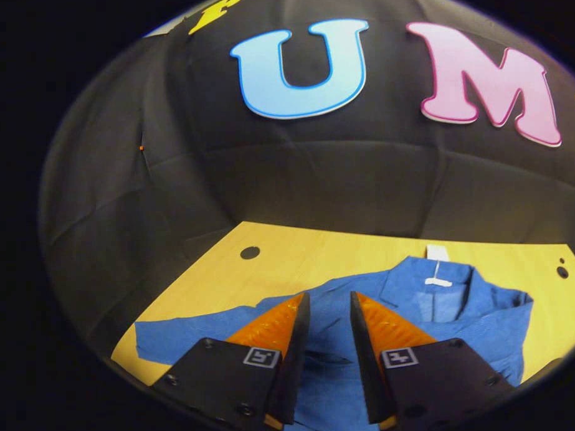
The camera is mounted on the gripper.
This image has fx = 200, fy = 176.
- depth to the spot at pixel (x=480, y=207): 28.8 cm
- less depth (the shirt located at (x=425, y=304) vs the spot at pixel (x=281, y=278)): the shirt located at (x=425, y=304)
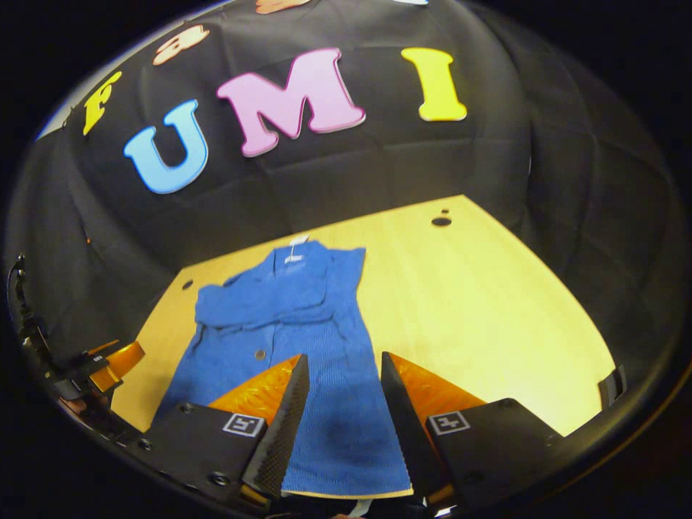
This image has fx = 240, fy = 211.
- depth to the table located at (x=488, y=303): 32.4 cm
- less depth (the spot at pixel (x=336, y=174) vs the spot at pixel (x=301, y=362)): the spot at pixel (x=301, y=362)
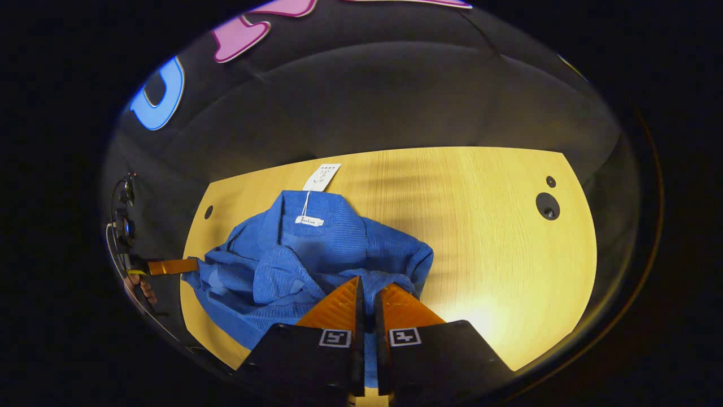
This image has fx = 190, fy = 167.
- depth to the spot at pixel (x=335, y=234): 25.9 cm
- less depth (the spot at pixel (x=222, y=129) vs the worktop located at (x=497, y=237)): the worktop located at (x=497, y=237)
